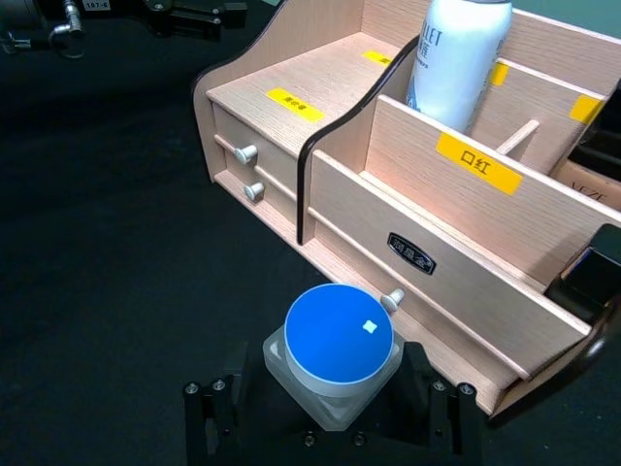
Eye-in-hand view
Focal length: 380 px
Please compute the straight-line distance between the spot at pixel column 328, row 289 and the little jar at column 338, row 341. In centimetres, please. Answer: Approximately 2.9 centimetres.
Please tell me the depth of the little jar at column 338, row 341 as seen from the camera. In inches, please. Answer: Somewhere near 7.2 inches.
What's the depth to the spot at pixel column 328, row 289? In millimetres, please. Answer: The depth is 202 millimetres.
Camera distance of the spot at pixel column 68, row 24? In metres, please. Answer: I'd estimate 0.267 metres.
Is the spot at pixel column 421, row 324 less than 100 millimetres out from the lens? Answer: no
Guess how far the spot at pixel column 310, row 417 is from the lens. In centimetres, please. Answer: It's 21.1 centimetres away.
